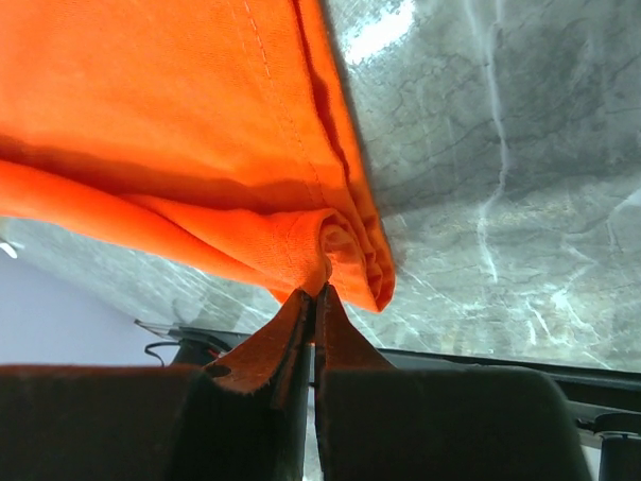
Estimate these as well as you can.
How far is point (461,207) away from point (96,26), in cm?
I get 11.7 cm.
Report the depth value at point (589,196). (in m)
About 0.101 m from the camera.
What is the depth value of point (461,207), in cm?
Estimated at 12.5 cm.
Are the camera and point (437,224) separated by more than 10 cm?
yes
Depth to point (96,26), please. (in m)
I'd say 0.117 m.
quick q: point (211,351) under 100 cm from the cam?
yes
